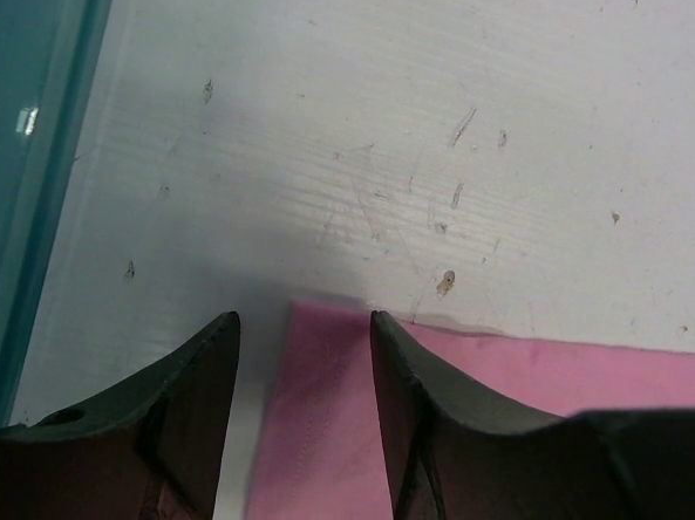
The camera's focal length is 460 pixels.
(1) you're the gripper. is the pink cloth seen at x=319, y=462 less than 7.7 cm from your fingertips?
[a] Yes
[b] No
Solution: a
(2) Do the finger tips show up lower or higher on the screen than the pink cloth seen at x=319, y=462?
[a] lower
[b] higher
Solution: b
